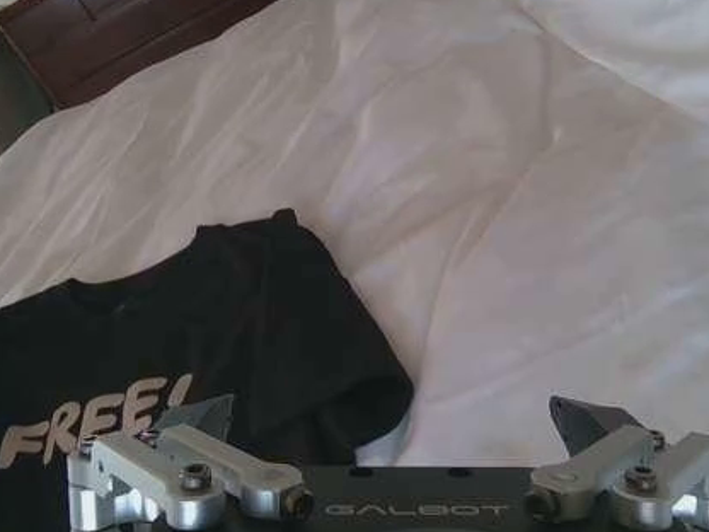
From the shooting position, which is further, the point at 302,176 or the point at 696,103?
the point at 302,176

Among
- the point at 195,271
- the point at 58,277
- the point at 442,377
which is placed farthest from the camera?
the point at 58,277

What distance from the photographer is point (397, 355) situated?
438mm

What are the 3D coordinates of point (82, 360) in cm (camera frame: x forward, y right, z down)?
(60.8, -24.6, 8.6)

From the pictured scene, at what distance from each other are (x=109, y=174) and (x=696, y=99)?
81.1 centimetres

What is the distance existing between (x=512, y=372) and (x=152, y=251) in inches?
18.91

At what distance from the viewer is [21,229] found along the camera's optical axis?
106.3 centimetres

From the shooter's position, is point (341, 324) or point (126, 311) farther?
point (126, 311)

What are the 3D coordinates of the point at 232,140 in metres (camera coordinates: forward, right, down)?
(0.897, -0.164, -0.169)

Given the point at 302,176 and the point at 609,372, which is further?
the point at 302,176

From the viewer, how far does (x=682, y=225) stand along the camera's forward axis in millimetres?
404

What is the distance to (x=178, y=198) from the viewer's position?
82.8 cm

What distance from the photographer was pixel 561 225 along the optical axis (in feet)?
1.480

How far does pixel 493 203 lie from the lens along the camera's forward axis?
51.5 cm

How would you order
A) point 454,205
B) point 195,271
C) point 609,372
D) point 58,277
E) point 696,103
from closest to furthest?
point 609,372
point 696,103
point 454,205
point 195,271
point 58,277

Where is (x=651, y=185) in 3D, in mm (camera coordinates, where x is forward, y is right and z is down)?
(441, 198, -54)

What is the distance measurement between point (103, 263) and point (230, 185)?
0.172 metres

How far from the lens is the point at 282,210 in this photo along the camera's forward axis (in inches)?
25.43

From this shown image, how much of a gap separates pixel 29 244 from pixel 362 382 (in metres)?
0.719

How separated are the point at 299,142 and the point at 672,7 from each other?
1.334 feet

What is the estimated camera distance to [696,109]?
47.2cm

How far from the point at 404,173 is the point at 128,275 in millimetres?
318

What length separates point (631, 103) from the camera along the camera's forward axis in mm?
538
